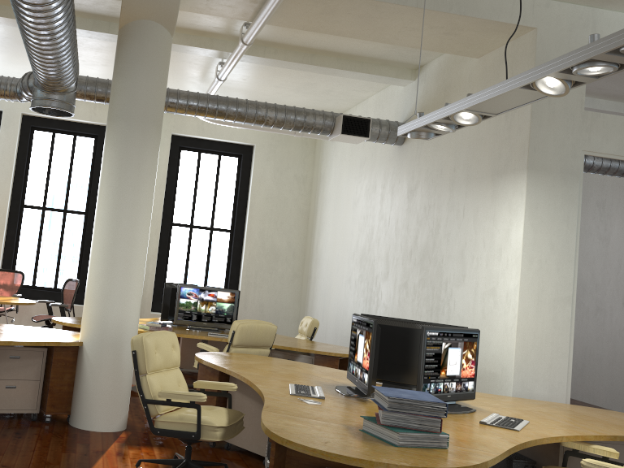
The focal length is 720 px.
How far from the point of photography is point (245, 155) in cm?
1360

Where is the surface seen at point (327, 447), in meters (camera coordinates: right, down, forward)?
(0.06, 0.99, 3.44)

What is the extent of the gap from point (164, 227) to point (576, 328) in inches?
298

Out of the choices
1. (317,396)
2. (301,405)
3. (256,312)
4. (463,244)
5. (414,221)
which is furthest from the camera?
(256,312)

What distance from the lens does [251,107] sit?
30.3 ft

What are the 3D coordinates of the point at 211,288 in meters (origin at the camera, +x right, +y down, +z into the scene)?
(-1.28, 0.69, 9.17)

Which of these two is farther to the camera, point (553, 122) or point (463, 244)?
point (463, 244)

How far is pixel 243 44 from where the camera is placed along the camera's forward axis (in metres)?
7.84

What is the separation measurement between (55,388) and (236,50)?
4247 mm

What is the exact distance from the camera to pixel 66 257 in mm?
18884

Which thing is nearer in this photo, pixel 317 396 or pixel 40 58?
pixel 317 396

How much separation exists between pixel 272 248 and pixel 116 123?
7.34 m

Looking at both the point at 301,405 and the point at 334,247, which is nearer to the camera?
the point at 301,405

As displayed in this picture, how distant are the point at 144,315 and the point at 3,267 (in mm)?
2655

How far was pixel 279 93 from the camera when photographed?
454 inches

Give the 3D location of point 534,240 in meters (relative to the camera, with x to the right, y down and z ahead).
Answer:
(2.03, 0.06, 7.11)

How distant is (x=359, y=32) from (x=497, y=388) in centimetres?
378

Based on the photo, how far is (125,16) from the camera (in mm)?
6329

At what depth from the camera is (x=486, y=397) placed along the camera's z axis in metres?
6.10

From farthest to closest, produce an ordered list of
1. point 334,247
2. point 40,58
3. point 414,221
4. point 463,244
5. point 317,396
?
point 334,247 > point 414,221 > point 463,244 > point 40,58 > point 317,396

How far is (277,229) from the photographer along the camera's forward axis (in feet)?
44.4

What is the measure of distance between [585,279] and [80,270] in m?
8.99

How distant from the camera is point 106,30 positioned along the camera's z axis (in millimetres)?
8597
